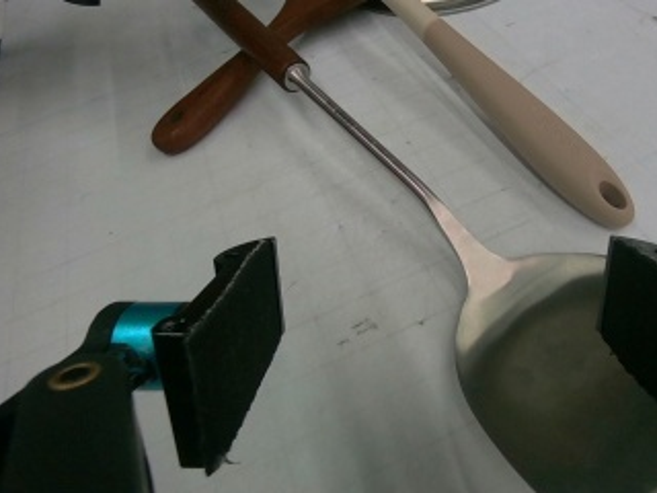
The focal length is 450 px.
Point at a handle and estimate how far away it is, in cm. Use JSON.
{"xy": [561, 159], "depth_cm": 17.7}
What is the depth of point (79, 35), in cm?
32.0
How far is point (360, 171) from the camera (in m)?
0.209
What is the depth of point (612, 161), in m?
0.193
